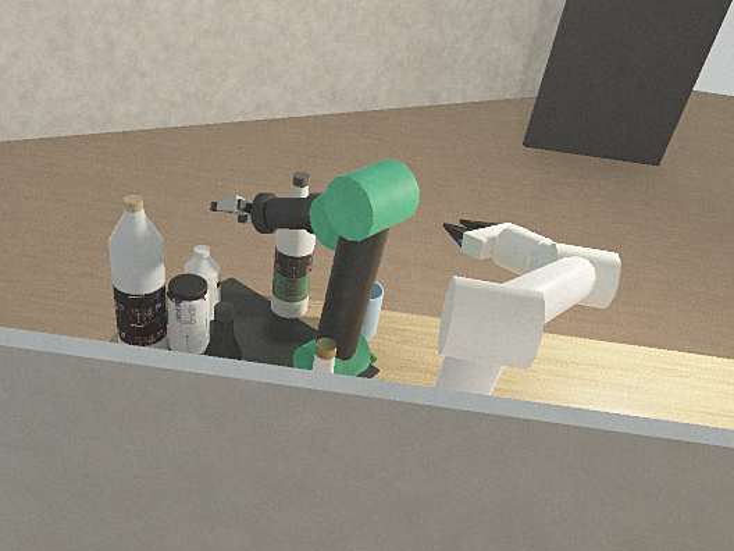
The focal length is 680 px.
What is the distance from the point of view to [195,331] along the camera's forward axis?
1.207 meters

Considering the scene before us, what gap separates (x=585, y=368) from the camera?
4.593 ft

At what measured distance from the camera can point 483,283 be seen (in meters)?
0.745

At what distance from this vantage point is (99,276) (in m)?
2.449

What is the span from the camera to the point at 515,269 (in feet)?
3.756

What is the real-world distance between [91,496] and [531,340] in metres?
0.457

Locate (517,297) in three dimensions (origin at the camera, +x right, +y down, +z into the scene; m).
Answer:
(0.160, 0.023, 0.732)

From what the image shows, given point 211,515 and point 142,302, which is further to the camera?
point 142,302

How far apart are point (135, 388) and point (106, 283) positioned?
205.9 centimetres

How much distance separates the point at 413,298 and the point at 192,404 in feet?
6.984

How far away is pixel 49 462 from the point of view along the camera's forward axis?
0.562 metres

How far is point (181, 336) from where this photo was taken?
1.207 meters

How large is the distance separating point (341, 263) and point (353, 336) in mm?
141

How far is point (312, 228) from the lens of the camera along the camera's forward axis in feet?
3.631

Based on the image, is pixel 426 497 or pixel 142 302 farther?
pixel 142 302

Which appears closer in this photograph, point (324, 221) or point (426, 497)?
point (426, 497)

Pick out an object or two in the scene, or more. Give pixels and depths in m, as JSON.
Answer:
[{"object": "jar", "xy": [188, 313], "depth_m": 1.179}, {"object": "bottle", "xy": [138, 278], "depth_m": 1.118}]

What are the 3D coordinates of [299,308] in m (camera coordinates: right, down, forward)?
(-0.138, 0.067, 1.387)
